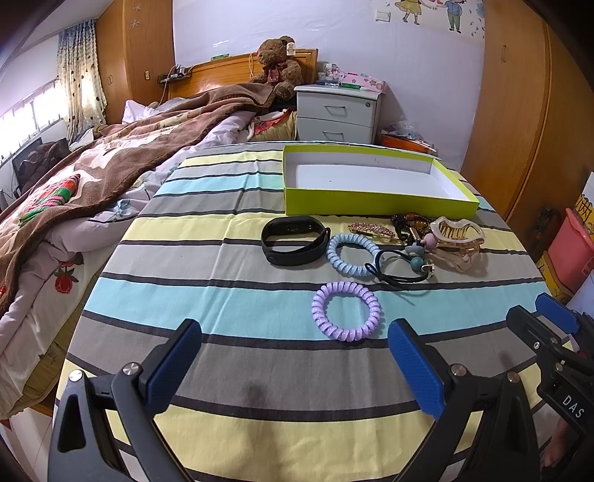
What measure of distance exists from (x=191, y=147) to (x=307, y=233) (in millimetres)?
581

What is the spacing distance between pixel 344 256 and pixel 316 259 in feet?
0.090

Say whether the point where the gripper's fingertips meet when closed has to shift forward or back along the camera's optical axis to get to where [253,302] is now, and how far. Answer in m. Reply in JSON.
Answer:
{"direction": "forward", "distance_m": 0.046}

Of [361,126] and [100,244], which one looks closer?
[100,244]

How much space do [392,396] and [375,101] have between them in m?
1.086

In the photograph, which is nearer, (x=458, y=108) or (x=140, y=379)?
(x=140, y=379)

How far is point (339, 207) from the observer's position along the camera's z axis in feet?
0.810

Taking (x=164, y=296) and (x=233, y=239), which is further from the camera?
(x=233, y=239)

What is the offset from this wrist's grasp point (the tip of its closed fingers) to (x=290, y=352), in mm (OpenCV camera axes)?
(-2, 32, 17)

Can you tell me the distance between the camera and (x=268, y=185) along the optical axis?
303mm

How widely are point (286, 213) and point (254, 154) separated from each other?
208 mm

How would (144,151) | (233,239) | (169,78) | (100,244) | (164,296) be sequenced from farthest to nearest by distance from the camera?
(169,78)
(144,151)
(100,244)
(233,239)
(164,296)

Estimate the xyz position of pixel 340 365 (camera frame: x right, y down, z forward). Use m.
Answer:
(0.032, 0.075, 0.140)

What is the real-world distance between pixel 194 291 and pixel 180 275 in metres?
0.027

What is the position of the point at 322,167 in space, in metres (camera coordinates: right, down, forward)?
(0.046, -0.141, 0.345)

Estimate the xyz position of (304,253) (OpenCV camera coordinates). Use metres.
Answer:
(0.010, -0.001, 0.198)

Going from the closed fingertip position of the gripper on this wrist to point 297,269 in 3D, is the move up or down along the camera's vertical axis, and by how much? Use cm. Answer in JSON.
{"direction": "up", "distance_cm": 2.2}

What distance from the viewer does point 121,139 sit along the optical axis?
3.113 ft

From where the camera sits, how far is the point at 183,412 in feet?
0.364

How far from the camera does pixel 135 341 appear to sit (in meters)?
0.145

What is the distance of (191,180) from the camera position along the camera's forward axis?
0.327 meters

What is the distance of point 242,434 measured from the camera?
0.346 ft

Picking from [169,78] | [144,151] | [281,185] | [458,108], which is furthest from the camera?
[169,78]

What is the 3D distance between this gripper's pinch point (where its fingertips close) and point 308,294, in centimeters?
5.3

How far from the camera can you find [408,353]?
0.085 m

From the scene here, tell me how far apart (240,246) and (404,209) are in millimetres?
194

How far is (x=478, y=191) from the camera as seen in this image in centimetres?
83.6
